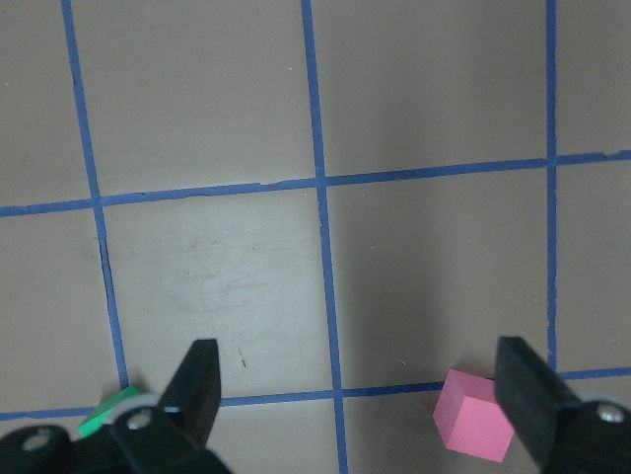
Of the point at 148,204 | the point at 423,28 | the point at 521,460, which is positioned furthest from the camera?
the point at 521,460

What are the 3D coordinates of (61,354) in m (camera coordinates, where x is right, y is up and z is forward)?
(-0.293, -0.133, 0.514)

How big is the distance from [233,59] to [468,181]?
0.271 metres

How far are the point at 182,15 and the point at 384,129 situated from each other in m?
0.231

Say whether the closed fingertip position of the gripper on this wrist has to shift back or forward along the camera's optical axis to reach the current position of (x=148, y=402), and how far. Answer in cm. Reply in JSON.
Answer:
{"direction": "back", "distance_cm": 4.7}

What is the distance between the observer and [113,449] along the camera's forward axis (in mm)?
91

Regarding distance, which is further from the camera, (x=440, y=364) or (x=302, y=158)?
(x=440, y=364)

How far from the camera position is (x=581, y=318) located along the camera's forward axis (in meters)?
0.501

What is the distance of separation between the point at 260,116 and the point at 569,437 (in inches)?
16.87

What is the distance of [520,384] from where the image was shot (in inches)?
4.97

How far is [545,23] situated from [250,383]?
486 millimetres

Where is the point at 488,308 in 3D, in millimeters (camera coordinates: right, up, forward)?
(179, -79, 501)

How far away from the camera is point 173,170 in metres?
0.481

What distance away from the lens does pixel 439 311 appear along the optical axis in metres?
0.502

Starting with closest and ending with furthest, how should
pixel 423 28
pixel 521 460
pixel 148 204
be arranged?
pixel 423 28, pixel 148 204, pixel 521 460

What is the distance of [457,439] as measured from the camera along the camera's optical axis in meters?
0.455

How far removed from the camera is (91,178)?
0.484m

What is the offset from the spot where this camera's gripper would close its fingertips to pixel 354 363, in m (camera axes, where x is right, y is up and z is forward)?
(0.023, -0.104, 0.353)

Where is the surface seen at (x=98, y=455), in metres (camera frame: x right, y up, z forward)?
(-0.047, -0.046, 0.095)

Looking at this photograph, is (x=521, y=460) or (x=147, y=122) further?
(x=521, y=460)

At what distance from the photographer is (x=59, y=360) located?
51.6cm

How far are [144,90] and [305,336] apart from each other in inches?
12.11

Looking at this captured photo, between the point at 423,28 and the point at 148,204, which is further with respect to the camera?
the point at 148,204

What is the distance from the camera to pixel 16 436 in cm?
9.2

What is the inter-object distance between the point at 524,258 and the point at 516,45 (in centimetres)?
21.7

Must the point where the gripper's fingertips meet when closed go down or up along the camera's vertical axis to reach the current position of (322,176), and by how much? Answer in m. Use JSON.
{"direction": "up", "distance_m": 0.100}

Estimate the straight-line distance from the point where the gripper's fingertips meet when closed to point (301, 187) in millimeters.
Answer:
337
